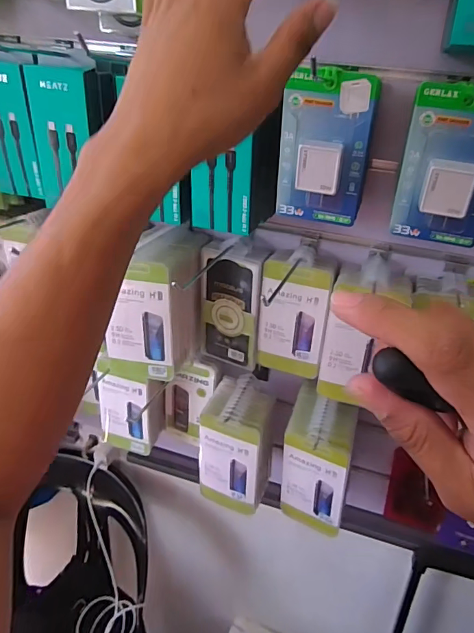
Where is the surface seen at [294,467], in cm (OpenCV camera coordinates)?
(8.3, 20.1, 61.2)

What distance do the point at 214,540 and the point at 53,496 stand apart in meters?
0.37

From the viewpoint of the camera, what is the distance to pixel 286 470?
624 mm

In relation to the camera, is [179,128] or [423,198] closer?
[179,128]

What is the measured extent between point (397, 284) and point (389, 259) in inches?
2.13

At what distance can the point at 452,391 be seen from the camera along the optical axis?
155 mm

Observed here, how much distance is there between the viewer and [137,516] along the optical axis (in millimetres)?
906

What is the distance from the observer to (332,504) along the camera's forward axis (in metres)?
0.61

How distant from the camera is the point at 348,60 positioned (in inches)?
17.12

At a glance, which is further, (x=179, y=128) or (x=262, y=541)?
(x=262, y=541)

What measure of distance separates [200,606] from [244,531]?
10.43 inches

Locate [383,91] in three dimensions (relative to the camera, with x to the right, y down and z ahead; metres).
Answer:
(0.163, -0.251, 0.428)

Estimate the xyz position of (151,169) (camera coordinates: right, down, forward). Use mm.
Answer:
(-45, -79, 223)

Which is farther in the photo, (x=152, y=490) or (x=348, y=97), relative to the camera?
(x=152, y=490)

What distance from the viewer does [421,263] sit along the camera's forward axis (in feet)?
1.70

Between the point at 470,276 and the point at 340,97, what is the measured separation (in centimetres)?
29.0

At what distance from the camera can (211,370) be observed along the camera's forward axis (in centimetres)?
68.7

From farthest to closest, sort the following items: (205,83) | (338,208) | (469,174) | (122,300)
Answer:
(122,300), (338,208), (469,174), (205,83)

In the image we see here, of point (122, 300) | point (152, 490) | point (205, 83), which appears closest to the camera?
point (205, 83)

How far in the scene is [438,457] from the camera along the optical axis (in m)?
0.18

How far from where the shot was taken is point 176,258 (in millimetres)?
533

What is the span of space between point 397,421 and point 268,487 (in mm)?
593

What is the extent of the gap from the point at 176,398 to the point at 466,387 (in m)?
0.63
